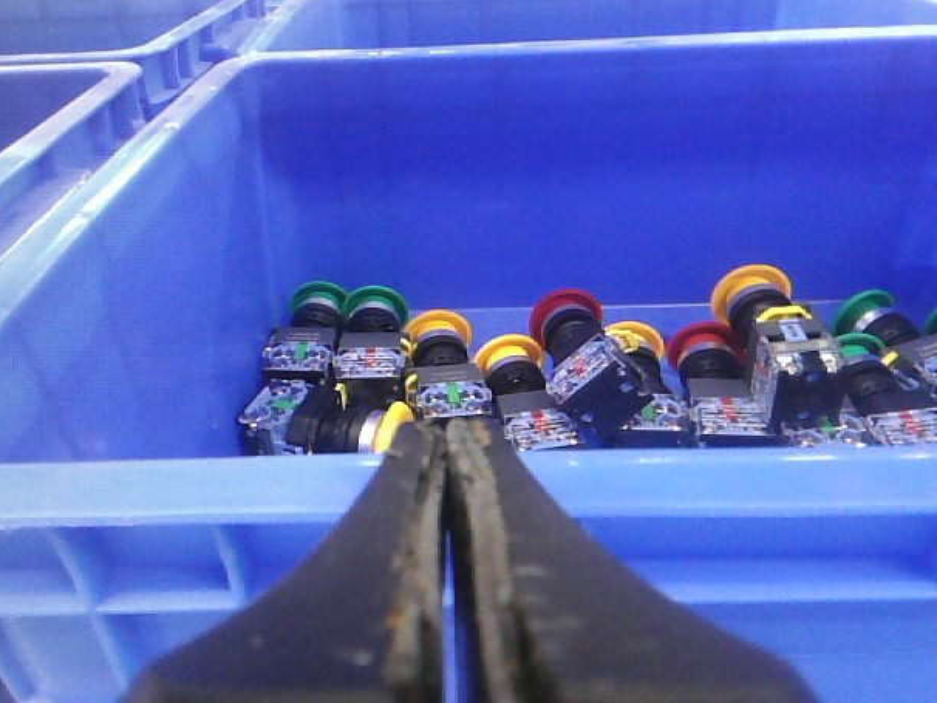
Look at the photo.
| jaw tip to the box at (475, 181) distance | 32.6 centimetres |
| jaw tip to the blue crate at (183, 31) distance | 43.6 centimetres |
